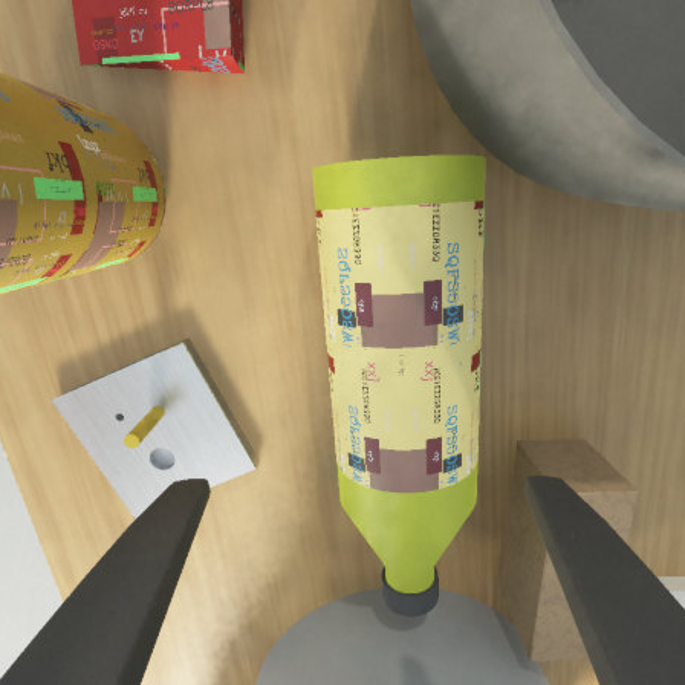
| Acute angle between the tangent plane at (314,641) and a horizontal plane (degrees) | 85 |
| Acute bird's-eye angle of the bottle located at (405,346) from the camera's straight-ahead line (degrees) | 5 |
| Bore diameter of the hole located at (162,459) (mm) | 13 |
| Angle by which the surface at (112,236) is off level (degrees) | 90 |
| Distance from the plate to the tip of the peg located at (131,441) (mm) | 32 |
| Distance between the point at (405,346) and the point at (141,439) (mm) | 129 |
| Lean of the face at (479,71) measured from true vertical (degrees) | 2 |
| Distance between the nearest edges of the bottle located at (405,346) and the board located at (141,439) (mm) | 49 |
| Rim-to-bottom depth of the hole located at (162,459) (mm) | 5 |
